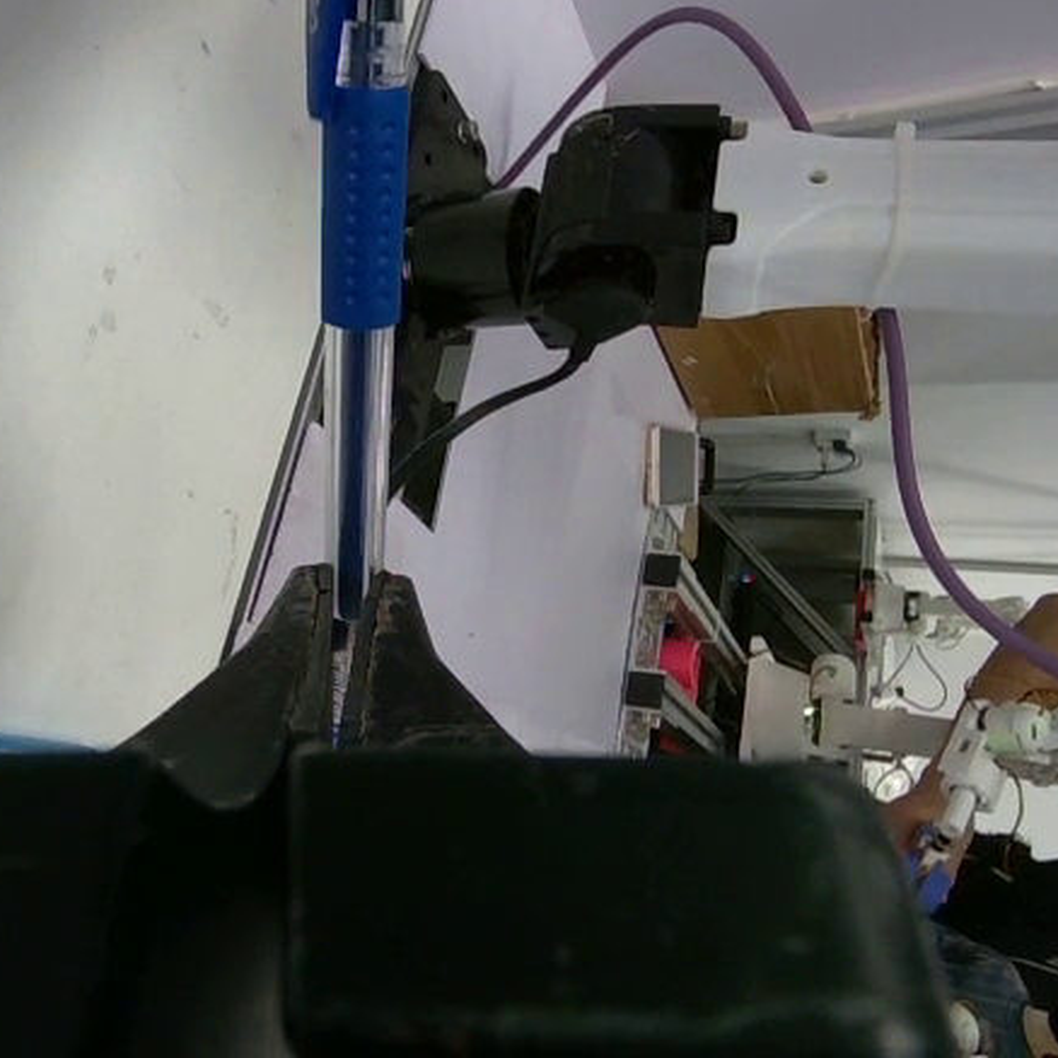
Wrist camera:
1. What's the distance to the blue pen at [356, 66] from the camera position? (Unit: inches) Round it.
Approximately 4 in.
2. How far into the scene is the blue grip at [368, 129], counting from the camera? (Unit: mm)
Approximately 108 mm.
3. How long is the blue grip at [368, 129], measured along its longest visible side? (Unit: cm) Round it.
Approximately 3 cm.
